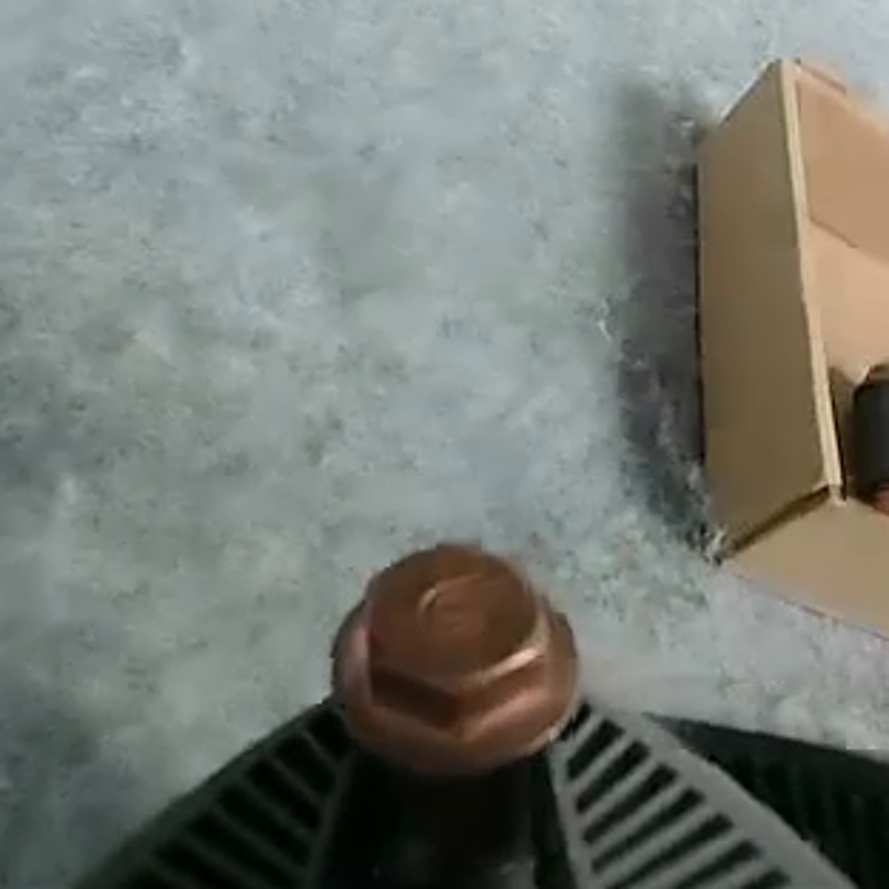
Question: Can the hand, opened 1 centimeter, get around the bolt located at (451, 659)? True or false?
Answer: False

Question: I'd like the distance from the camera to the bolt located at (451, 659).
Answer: 113 millimeters

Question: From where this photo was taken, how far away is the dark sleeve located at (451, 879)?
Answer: 123 millimeters

